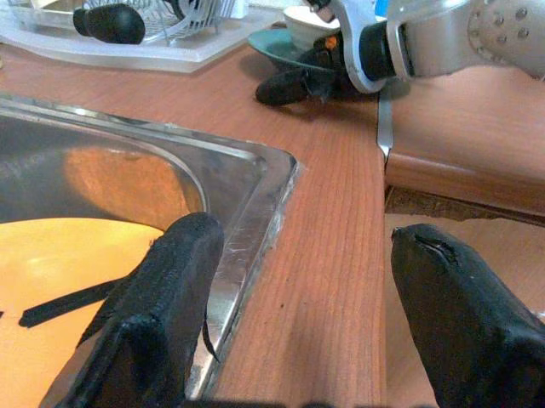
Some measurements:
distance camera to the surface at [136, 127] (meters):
0.285
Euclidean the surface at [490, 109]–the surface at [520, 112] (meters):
0.037
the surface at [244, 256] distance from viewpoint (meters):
0.182
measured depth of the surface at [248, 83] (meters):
0.406
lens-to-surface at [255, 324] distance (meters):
0.158
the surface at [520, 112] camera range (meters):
0.419
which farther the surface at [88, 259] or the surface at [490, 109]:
surface at [490, 109]
